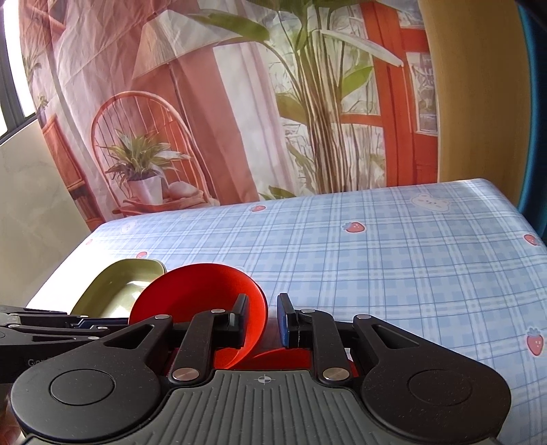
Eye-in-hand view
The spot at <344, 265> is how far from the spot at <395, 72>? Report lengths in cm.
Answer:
33.9 centimeters.
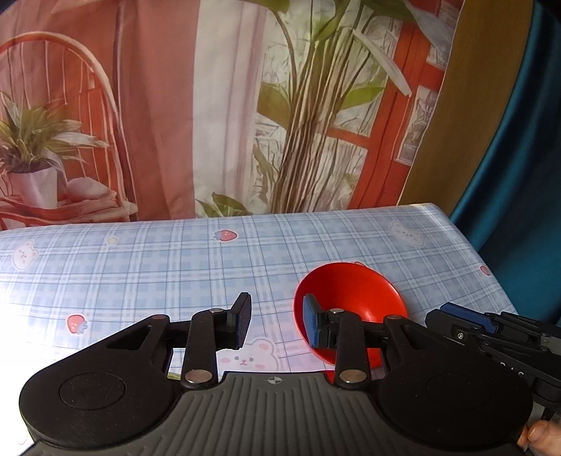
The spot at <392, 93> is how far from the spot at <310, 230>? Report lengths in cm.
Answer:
24.7 centimeters.
